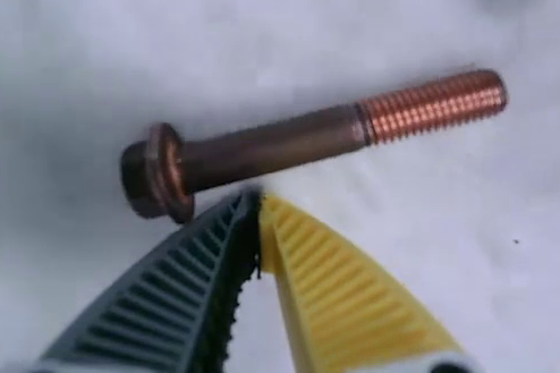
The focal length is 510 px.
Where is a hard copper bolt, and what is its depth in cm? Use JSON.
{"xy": [305, 140], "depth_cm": 10.6}
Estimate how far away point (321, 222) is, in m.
0.113
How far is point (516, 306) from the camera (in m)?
0.139
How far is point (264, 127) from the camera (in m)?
0.107
